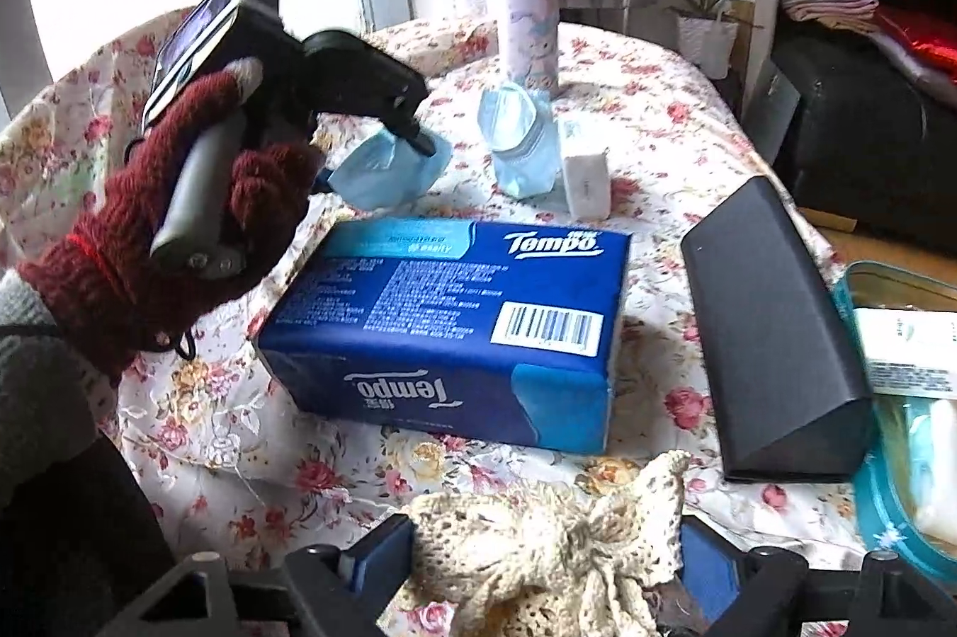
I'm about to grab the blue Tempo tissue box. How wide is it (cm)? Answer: about 10.0 cm
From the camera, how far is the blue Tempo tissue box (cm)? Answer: about 19.9 cm
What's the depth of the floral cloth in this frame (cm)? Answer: about 22.5 cm
